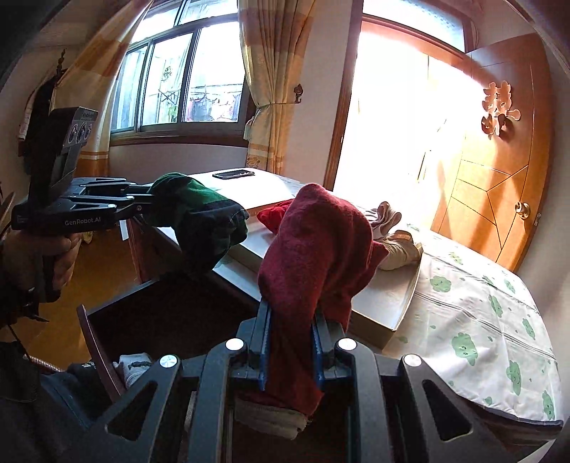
If I'm looking through this camera, how far away is point <273, 63>? Report lengths in inches.
Approximately 34.9 inches
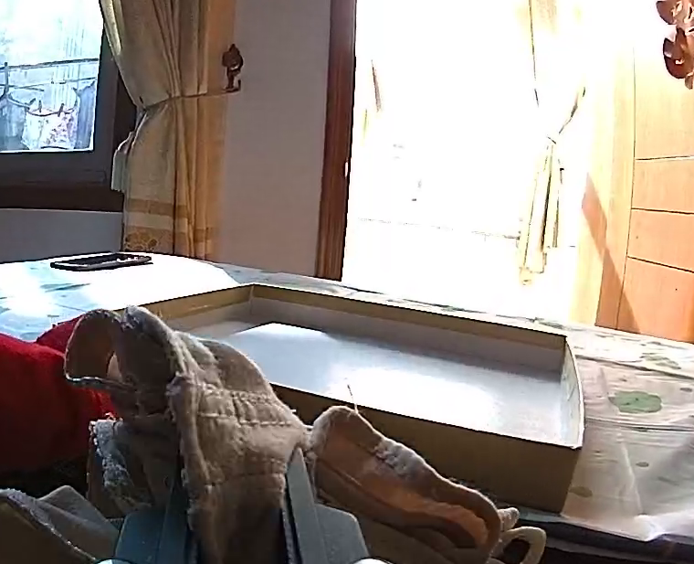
If I'm looking through this camera, how far away is point <554, 303>? Report lengths in inches.
Approximately 113.6 inches
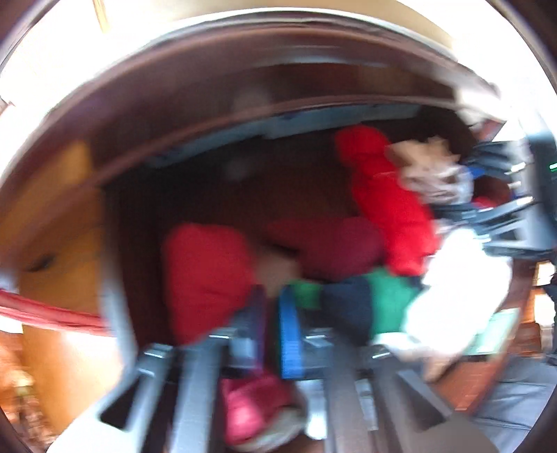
If I'm looking through this camera, how far away is point <242, 292>? Report lengths in inches.
Approximately 4.3 inches
